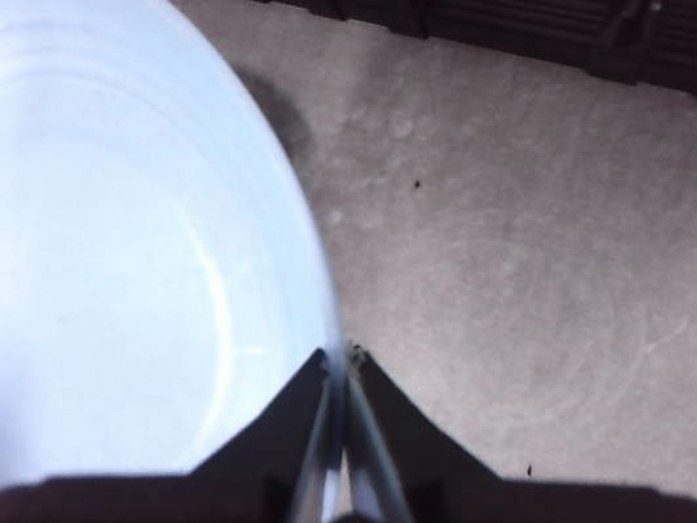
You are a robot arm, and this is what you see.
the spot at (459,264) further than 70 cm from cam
no
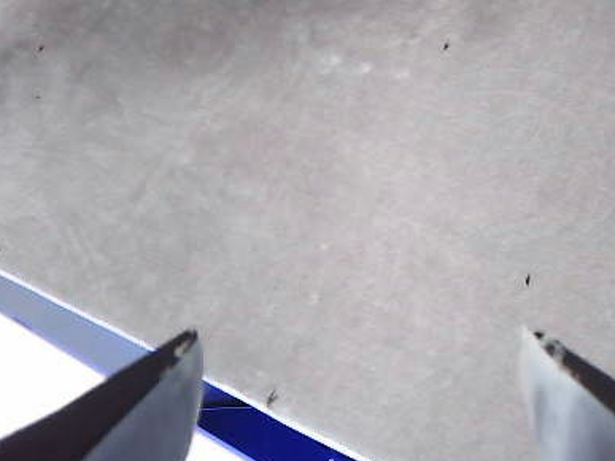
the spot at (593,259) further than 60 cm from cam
no
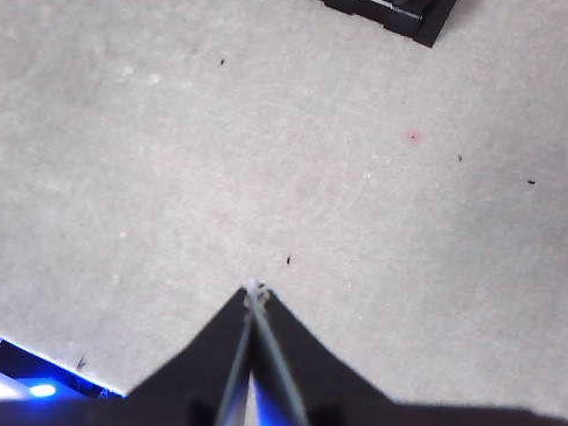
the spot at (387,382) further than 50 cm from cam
no
